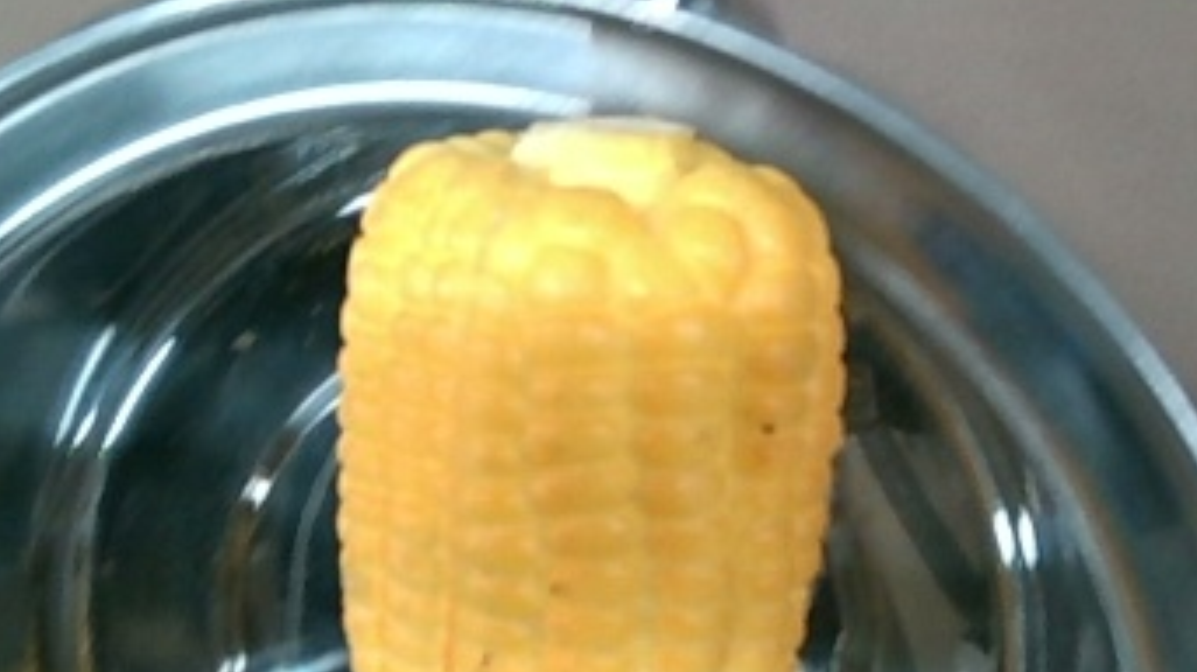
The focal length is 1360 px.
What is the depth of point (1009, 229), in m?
0.166
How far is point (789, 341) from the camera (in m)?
0.119
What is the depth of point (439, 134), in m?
0.188
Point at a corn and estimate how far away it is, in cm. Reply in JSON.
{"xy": [596, 306], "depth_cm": 11.7}
